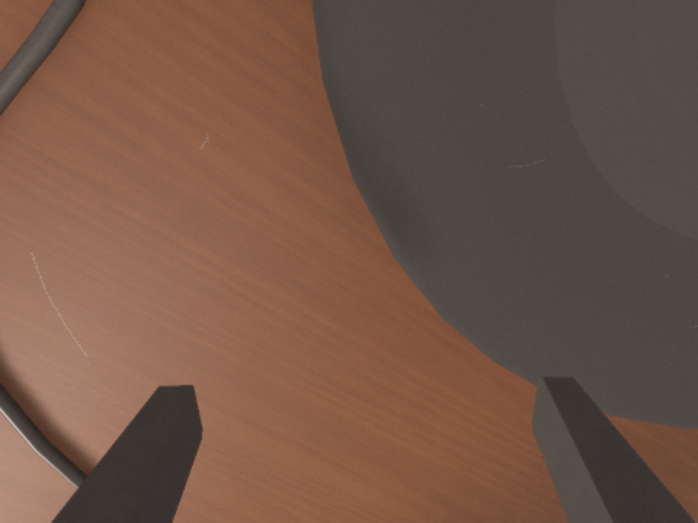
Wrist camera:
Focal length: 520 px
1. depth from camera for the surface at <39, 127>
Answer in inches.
It's 5.3 inches away.
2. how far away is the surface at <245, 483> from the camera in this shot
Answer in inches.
7.9 inches from the camera.
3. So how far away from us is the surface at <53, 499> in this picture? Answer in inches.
8.0 inches or so.
